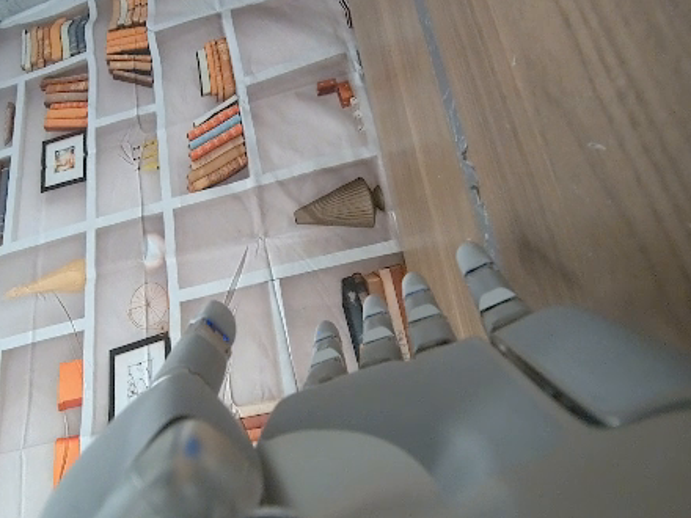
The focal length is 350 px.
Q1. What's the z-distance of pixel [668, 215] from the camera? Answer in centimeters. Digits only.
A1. 11.9

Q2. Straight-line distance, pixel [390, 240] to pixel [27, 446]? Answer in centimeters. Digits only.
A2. 56.9

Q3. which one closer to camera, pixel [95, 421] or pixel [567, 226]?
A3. pixel [567, 226]

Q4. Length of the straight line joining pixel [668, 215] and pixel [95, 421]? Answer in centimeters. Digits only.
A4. 58.0

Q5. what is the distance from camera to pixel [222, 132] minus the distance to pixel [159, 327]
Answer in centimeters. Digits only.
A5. 10.3

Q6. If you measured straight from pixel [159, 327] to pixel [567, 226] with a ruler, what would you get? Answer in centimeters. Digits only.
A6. 48.4

